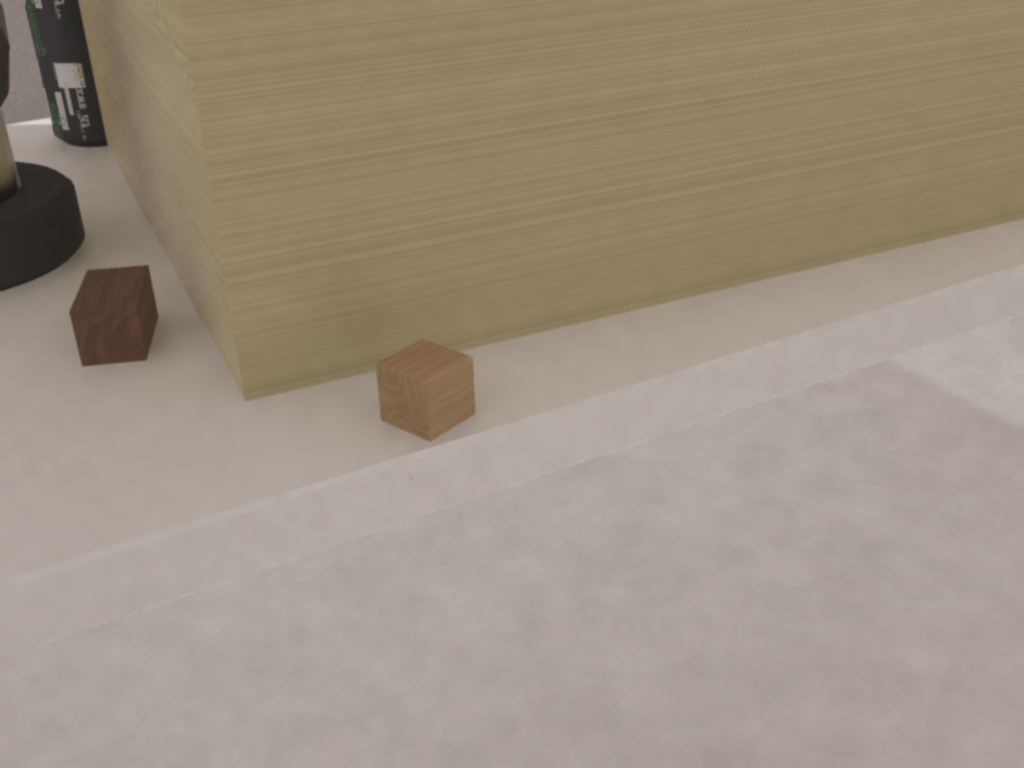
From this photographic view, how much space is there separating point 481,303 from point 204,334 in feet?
0.44

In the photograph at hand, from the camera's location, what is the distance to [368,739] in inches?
44.48

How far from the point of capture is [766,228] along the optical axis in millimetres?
547

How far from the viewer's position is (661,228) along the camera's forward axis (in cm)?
52.0

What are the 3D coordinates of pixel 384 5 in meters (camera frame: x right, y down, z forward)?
(-0.048, -0.141, 0.420)

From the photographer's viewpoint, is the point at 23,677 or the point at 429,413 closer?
the point at 429,413

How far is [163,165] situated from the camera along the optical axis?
20.96 inches

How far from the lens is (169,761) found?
1111 mm

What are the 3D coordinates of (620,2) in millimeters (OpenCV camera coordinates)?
(44, -156, 461)

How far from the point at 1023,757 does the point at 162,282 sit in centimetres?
94.2

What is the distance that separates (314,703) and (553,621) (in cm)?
28.1

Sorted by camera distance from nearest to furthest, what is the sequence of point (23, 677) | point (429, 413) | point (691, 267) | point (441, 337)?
point (429, 413), point (441, 337), point (691, 267), point (23, 677)

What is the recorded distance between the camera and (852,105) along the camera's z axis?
0.54m

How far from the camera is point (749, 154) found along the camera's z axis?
523 millimetres

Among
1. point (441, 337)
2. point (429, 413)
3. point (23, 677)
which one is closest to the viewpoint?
point (429, 413)

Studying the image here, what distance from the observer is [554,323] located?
51.7 cm

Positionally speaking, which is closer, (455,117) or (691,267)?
(455,117)

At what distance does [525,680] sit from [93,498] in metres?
0.85

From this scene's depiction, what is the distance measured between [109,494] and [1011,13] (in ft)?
1.56

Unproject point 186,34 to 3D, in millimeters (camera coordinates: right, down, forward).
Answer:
(-114, -123, 394)

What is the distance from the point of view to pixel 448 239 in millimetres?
474

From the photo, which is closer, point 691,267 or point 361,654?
point 691,267

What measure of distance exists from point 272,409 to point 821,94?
291 mm
